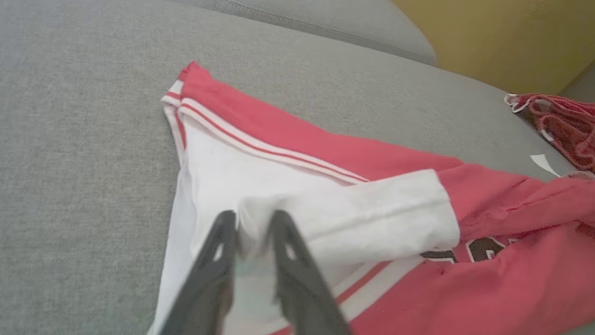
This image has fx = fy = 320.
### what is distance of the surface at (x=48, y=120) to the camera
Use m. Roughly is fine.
0.16

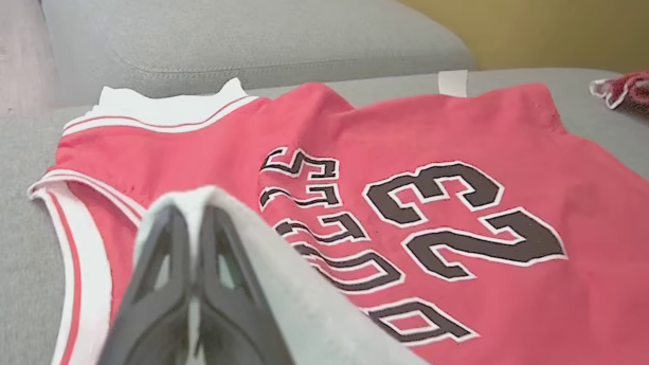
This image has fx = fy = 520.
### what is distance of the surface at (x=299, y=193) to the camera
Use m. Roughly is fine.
0.32

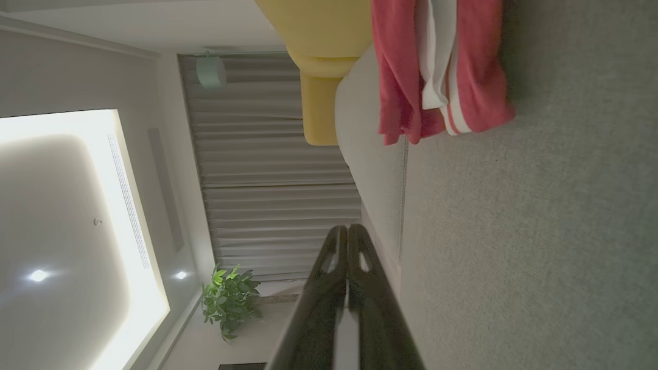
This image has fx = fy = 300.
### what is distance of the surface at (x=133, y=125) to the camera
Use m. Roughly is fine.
3.14

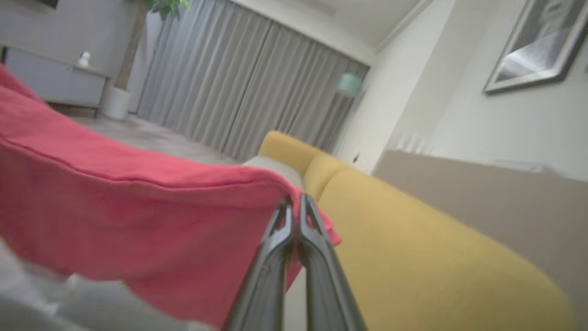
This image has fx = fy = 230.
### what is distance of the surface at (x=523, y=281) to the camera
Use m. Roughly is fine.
0.36

